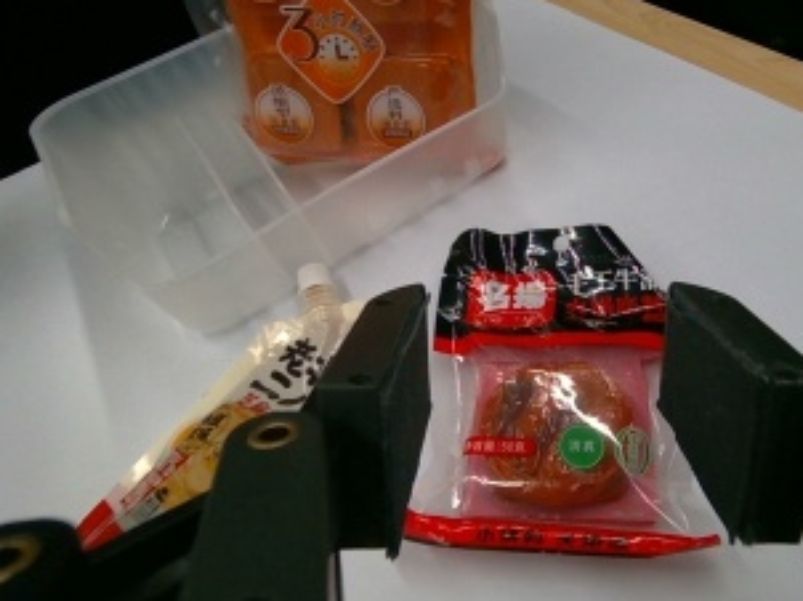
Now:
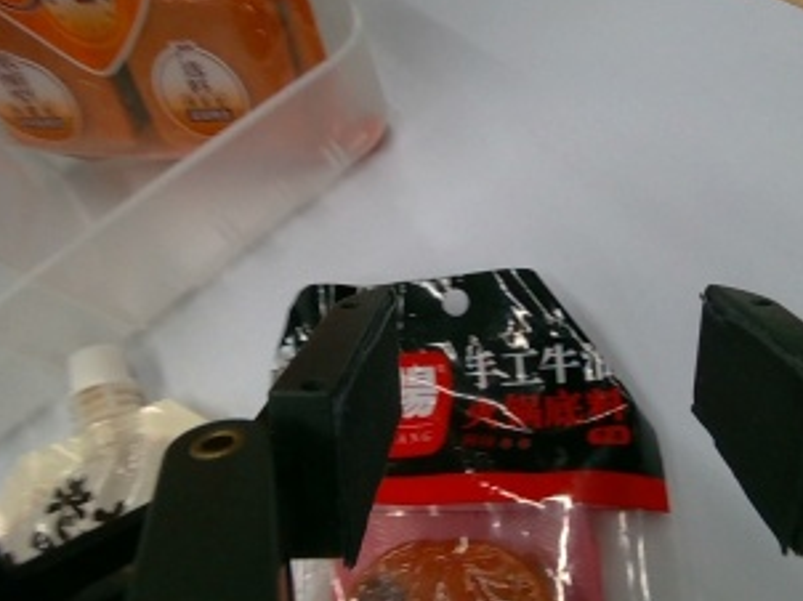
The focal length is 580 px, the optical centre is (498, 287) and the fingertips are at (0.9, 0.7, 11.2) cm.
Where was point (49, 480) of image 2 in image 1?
[282, 340]
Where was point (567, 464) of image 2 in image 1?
[629, 331]
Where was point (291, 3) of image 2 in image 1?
[463, 70]
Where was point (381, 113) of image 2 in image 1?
[502, 146]
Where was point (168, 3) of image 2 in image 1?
[391, 63]
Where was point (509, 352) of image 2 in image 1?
[594, 272]
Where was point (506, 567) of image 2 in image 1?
[592, 377]
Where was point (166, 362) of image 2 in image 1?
[349, 284]
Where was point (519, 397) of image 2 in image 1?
[600, 297]
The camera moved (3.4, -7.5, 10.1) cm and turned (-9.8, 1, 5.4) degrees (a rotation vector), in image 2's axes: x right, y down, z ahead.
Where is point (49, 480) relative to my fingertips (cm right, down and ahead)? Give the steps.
Same point in image 1: (282, 340)
Lens distortion: small
With the camera's turn undone = (282, 340) rotated by (9.8, -1, -5.4) degrees = (273, 261)
Shift in x = 273 - 49 = 224 px
Pixels from centre = 273 - 498 = -225 px
Depth = (focal length × move right - pixels from centre × move ahead) / shift = (580 × 3.4 - (-225) × 10.1) / 224 = (1972 - (-2272.5)) / 224 = 4244.5 / 224 = 18.9 cm
Right of the camera ≈ -14.8 cm
Down from the camera ≈ 6.4 cm
From the fingertips = (right, down, depth) - fingertips = (-14.8, 6.4, 18.9) - (0.9, 0.7, 11.2) = (-15.7, 5.7, 7.7) cm
Is that point where the fingertips would close? no
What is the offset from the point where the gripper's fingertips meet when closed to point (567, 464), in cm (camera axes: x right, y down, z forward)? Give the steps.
Same point in image 1: (629, 331)
Lens distortion: small
With the camera's turn undone = (629, 331) rotated by (9.8, -1, -5.4) degrees = (618, 220)
Shift in y = 220 - 464 = -244 px
Pixels from centre = 220 - 287 = -67 px
Depth = (focal length × move down - pixels from centre × move ahead) / shift = (580 × (-7.5) - (-67) × 10.1) / (-244) = (-4350 - (-676.7)) / (-244) = -3673.3 / (-244) = 15.1 cm
Right of the camera = (x - centre x) × depth / focal length = (567 - 498) × 15.1 / 580 = 1.8 cm
Down from the camera = (y - centre y) × depth / focal length = (464 - 287) × 15.1 / 580 = 4.6 cm
From the fingertips = (right, down, depth) - fingertips = (1.8, 4.6, 15.1) - (0.9, 0.7, 11.2) = (0.9, 3.9, 3.9) cm
Is that point where the fingertips would close? no
